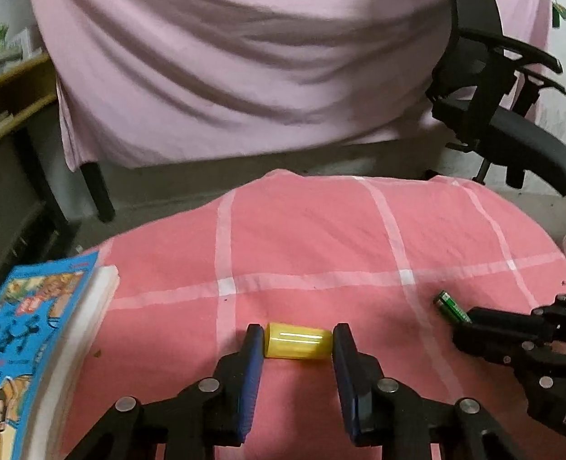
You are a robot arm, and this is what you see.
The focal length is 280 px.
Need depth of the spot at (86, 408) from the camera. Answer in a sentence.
The distance between the lens and the spot at (86, 408) is 0.084 m.
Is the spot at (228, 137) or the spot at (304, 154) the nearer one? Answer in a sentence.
Checking the spot at (228, 137) against the spot at (304, 154), the one with less depth is the spot at (228, 137).
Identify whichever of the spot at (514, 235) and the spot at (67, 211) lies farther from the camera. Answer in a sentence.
Ranking the spot at (514, 235) and the spot at (67, 211) by depth, the farther comes out as the spot at (67, 211).
